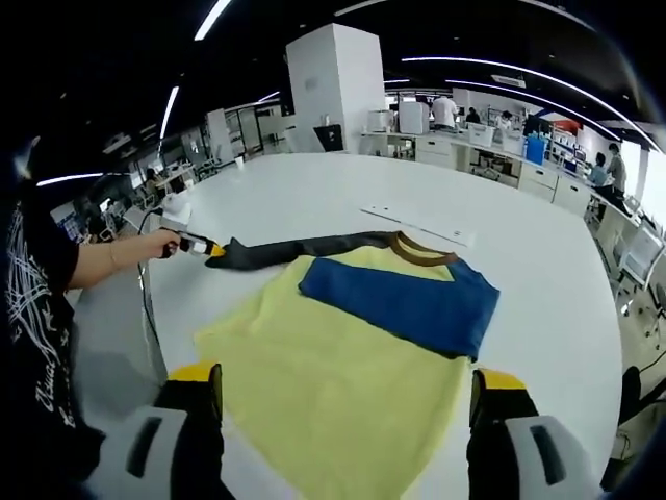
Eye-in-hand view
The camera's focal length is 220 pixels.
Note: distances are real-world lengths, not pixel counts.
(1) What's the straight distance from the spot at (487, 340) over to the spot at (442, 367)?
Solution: 8.3 centimeters.
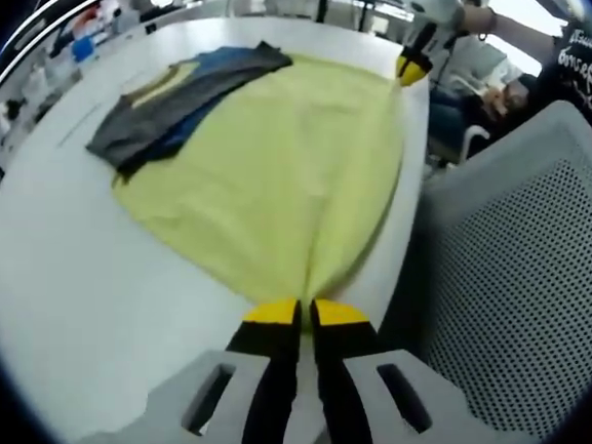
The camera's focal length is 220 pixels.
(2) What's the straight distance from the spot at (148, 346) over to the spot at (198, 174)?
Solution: 14.4 centimeters.
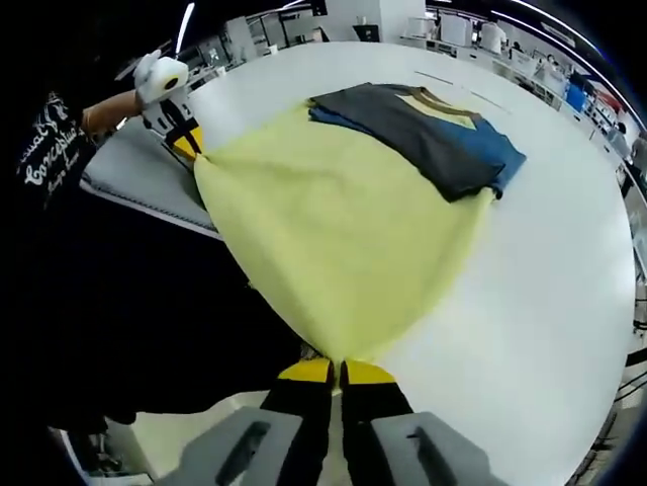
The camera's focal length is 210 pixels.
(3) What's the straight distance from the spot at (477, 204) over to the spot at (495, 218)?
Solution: 2.3 centimeters.
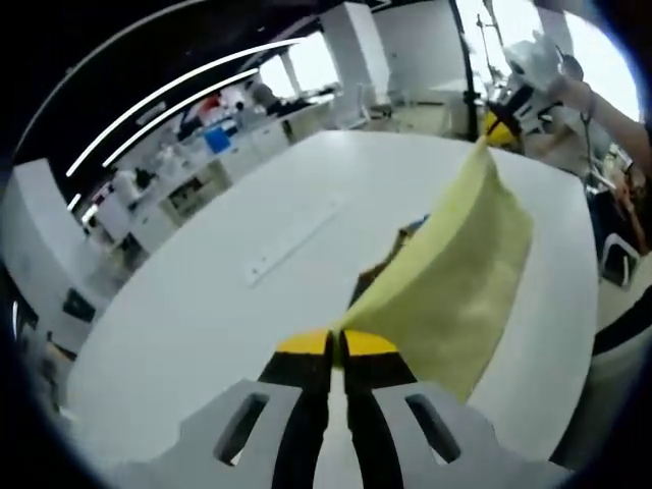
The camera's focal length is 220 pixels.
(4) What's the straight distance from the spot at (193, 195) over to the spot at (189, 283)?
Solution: 411.4 centimeters.
